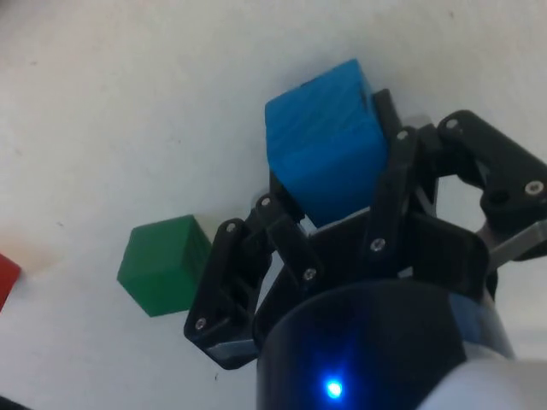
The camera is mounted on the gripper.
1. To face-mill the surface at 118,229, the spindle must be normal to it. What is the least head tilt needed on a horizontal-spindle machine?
90°.
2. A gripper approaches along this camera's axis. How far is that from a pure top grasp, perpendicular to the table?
44°.
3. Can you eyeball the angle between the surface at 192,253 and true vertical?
1°.
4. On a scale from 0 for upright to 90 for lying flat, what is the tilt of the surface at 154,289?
89°.
